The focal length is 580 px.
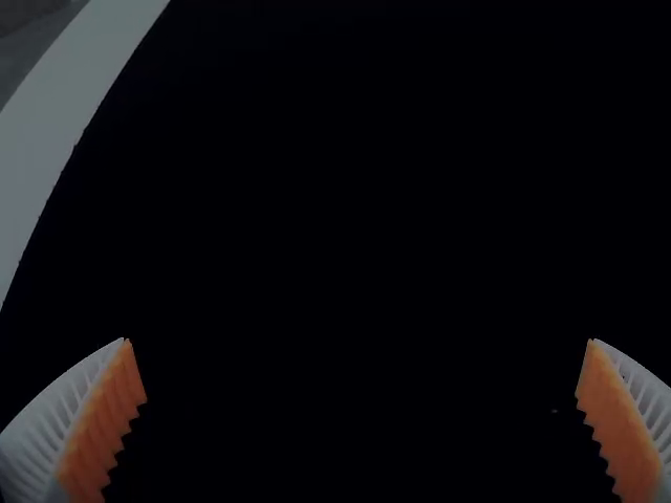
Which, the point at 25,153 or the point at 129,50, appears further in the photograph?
the point at 129,50

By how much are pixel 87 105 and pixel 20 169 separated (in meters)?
0.091

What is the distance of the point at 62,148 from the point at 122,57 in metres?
0.152

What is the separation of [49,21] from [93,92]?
10.570 ft

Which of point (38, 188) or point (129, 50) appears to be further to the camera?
point (129, 50)

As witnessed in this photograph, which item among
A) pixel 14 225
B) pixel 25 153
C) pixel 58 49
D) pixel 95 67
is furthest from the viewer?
pixel 58 49

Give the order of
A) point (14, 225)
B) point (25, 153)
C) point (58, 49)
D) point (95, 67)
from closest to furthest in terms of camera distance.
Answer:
point (14, 225)
point (25, 153)
point (95, 67)
point (58, 49)

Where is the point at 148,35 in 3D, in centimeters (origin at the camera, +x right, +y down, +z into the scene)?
(-22.6, -23.6, 51.7)

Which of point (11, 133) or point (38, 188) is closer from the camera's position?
point (38, 188)

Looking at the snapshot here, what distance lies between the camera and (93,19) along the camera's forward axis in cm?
64.3

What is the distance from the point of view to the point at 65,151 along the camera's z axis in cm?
42.3

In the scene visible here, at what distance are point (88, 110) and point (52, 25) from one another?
3108mm

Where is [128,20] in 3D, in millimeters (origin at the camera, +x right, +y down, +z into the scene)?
(-294, -299, 599)

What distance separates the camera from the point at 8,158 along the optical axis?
0.442 m

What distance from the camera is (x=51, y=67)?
56.3cm

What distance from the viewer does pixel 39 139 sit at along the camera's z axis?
17.70 inches

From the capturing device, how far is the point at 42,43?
2574 mm

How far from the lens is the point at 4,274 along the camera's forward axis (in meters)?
0.338

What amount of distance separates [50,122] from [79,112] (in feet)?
0.123

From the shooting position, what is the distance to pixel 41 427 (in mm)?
89

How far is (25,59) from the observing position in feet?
8.146

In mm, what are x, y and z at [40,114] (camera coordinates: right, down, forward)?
(-334, -151, 484)

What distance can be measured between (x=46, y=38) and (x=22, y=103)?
2790 mm
